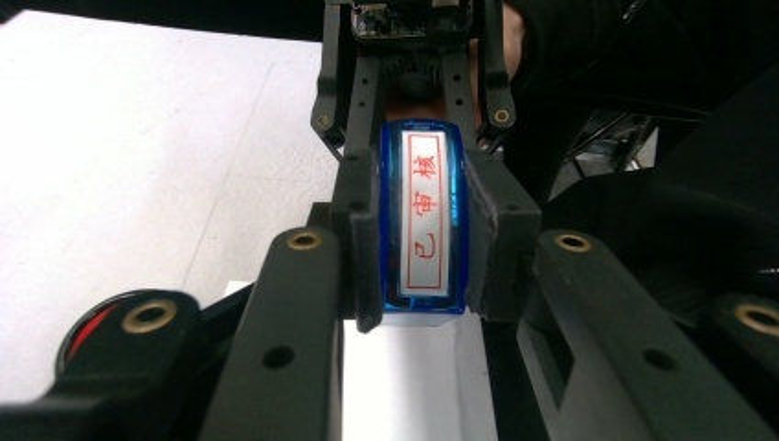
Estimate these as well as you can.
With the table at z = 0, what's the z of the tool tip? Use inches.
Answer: approximately 6.4 in
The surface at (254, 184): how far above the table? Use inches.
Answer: approximately 0.0 in
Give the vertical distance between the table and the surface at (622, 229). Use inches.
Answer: approximately 1.2 in
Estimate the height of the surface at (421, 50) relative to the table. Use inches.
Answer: approximately 6.4 in
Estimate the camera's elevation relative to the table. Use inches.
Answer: approximately 9.5 in
